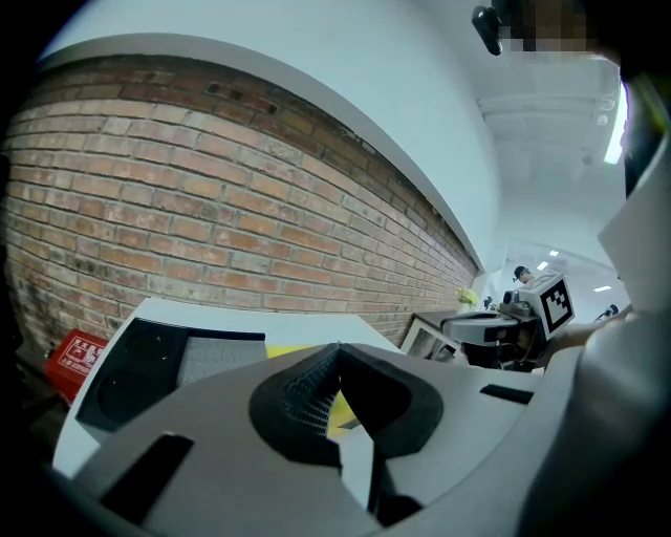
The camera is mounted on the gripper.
The spot at column 215, row 356 vs the spot at column 349, row 187, which is nearer the lens?
A) the spot at column 349, row 187
B) the spot at column 215, row 356
B
When you look at this photo, can you tell me which of the two, the spot at column 434, row 143 or the spot at column 375, row 122, is positioned farther away from the camera that took it?
A) the spot at column 375, row 122
B) the spot at column 434, row 143
B
Estimate the camera's range to the spot at column 349, row 326.
A) 31.2 centimetres
B) 59.3 centimetres
C) 112.8 centimetres
B
how far away is the spot at column 305, row 282 from the camera in this shot
A) 216.3 centimetres
B) 86.7 centimetres
C) 136.9 centimetres
D) 54.9 centimetres
D
